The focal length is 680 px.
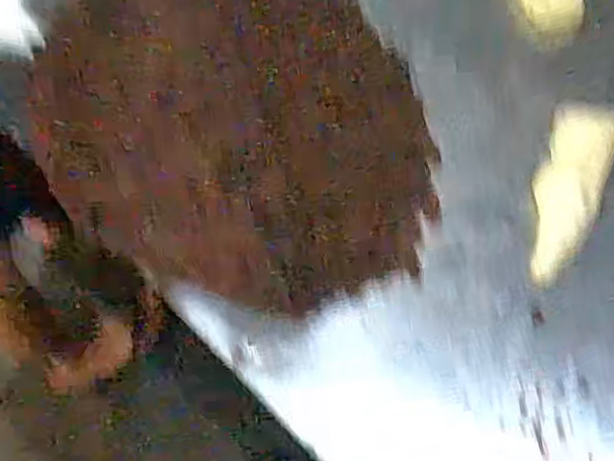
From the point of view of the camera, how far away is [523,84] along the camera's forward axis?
24.60 inches

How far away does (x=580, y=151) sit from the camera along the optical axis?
0.576m

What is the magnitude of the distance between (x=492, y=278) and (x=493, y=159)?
0.369 feet

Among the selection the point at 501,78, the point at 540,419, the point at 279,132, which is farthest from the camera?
the point at 501,78

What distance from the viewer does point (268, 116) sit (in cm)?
56.5

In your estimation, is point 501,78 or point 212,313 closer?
point 212,313

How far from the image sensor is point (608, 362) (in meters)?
0.516

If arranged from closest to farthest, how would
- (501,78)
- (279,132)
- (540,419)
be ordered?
(540,419)
(279,132)
(501,78)

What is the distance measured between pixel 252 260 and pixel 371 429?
0.533ft

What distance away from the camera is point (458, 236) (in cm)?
56.7

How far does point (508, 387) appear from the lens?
0.514 m

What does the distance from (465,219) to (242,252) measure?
0.189 m

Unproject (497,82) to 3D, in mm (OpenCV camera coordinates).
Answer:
(176, -135, 630)

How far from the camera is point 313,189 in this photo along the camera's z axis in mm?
558

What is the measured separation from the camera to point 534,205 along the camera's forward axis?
0.566 metres

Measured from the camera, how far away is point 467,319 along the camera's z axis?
0.535 m

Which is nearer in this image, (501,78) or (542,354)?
(542,354)

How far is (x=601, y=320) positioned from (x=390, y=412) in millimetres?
186

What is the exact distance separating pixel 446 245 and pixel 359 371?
12.9 centimetres

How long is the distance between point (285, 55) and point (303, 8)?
5.2 cm

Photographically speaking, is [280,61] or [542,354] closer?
[542,354]

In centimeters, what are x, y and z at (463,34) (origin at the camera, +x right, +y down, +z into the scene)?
(14.9, -18.2, 65.2)

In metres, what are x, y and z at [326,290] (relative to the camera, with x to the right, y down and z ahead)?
(0.016, 0.049, 0.545)
